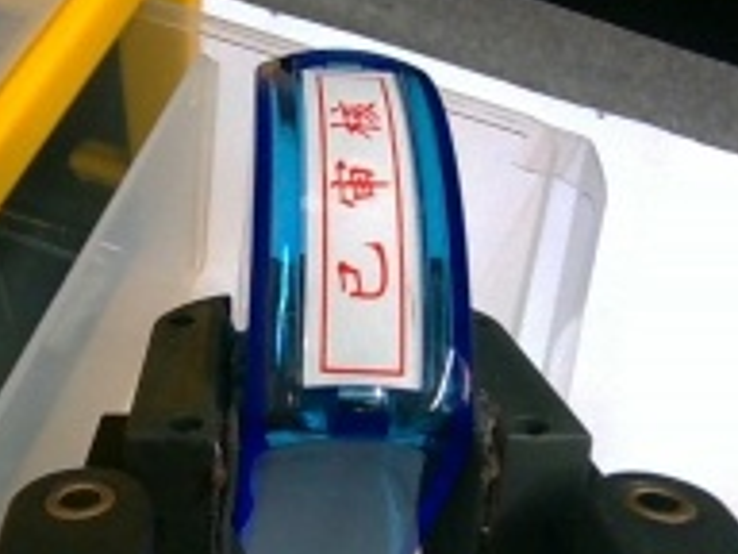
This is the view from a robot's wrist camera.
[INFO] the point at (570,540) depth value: 77 mm.
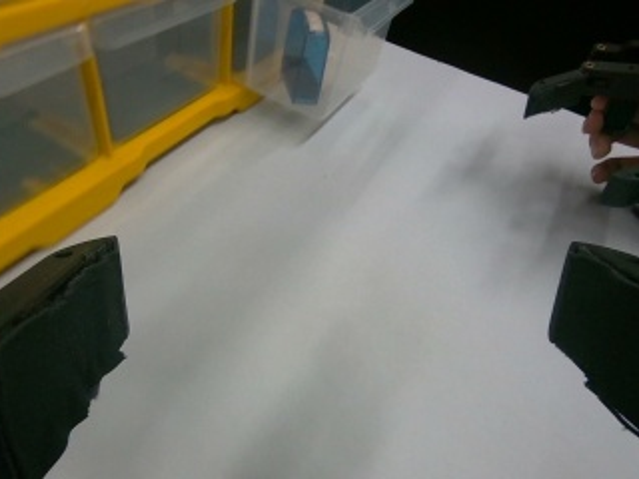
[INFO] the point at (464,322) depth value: 257 mm.
